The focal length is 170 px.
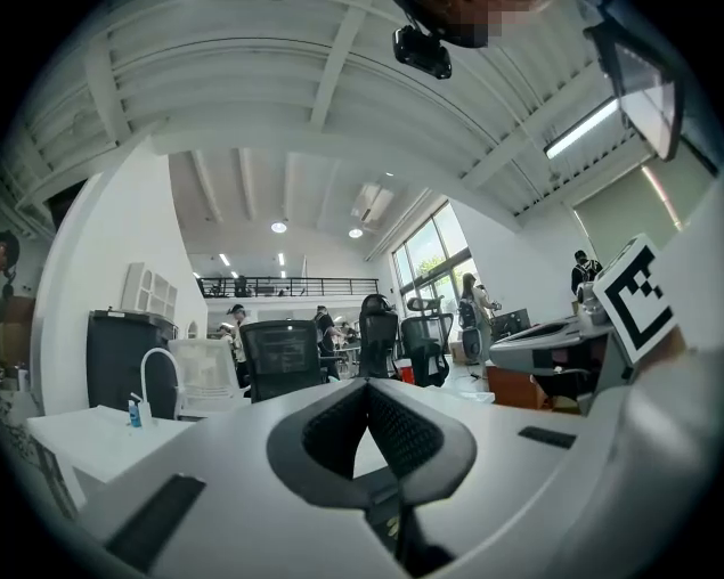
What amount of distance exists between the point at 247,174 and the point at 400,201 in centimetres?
484.3

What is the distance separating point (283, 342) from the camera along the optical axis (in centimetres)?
97.4

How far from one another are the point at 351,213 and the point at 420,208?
2.358 metres

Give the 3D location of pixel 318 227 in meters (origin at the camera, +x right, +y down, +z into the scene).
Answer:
(-1.716, -2.470, 6.496)

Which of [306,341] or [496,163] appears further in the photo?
[496,163]

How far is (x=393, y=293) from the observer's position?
21.033ft

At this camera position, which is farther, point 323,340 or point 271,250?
point 271,250

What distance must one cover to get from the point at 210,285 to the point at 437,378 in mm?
7529

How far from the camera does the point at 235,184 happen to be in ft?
14.488

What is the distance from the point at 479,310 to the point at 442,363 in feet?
4.202

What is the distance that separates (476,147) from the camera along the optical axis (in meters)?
1.387

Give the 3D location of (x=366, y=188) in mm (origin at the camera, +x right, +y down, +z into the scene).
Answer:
(128, -2867, 4473)

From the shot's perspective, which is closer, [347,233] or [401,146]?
[401,146]

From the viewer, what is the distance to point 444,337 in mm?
1394

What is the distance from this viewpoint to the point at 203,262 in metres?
5.153

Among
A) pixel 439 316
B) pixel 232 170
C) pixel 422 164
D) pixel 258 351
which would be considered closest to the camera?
pixel 258 351

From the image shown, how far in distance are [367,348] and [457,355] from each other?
357.9 cm

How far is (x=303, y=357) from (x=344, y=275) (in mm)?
5912

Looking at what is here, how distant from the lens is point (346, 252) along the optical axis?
6.991 metres

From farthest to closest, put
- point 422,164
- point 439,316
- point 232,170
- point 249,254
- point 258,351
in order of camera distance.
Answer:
point 249,254
point 232,170
point 422,164
point 439,316
point 258,351

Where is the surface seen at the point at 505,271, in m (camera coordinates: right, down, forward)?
(2.968, -0.372, 2.944)

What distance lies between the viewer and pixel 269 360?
96.5 cm

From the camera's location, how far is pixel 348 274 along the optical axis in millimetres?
6884
